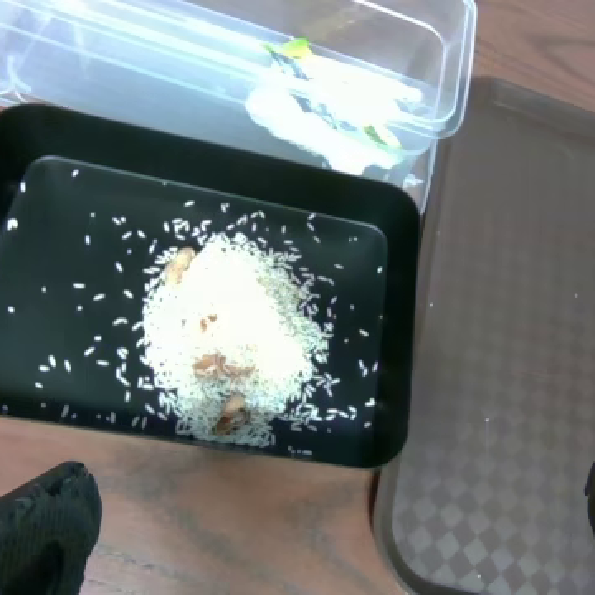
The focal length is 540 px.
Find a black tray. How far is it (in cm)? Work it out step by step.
Pixel: (73, 171)
Endpoints: (136, 433), (181, 137)
Apparent size = sqrt((181 - 136)^2 + (433 - 137)^2) = 299 px
Physical size: about 18.4 cm
Depth = focal length * physical size / apparent size = 540 * 18.4 / 299 = 33.2 cm
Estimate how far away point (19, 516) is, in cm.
7.5
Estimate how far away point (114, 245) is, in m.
0.34
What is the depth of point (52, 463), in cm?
29.3
